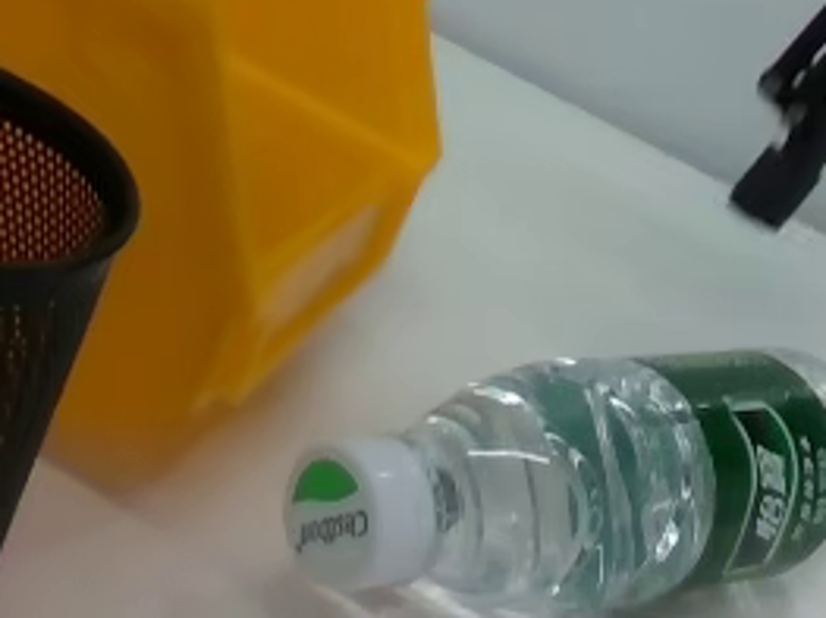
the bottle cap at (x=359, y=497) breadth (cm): 3
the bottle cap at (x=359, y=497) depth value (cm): 40
